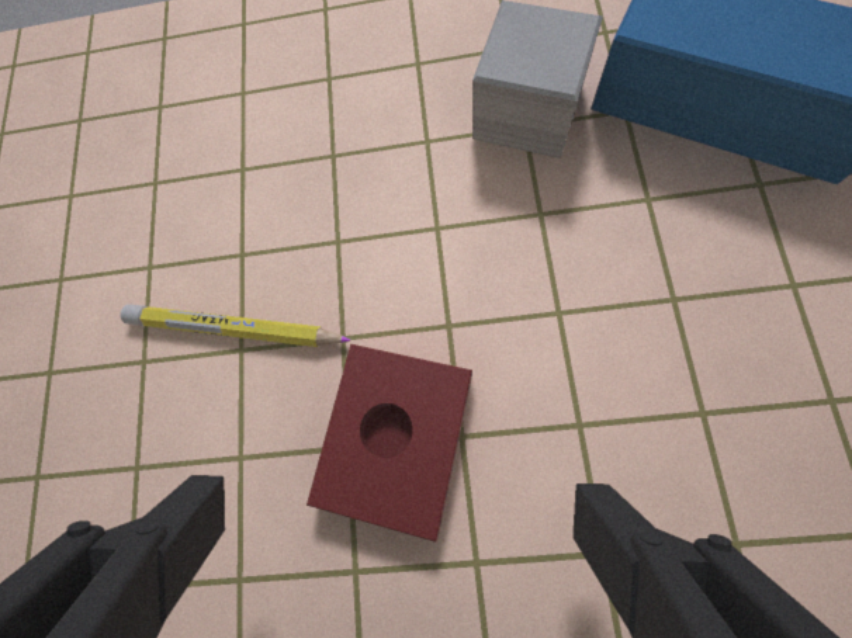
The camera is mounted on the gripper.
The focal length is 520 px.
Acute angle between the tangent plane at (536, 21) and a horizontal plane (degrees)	0°
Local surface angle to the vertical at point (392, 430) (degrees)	90°
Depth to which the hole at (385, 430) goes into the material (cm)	0.9 cm
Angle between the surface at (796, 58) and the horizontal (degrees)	0°
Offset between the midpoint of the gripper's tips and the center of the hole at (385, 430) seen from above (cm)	2.6 cm
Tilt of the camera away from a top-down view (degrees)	17°
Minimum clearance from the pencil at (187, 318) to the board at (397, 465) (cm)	0.4 cm
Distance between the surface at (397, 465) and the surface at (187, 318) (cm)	10.9 cm
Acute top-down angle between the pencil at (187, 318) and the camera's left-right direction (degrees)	8°
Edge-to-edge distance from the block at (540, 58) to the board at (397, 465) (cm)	10.3 cm
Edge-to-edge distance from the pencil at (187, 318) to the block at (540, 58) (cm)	10.6 cm
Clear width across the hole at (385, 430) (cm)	2.0 cm
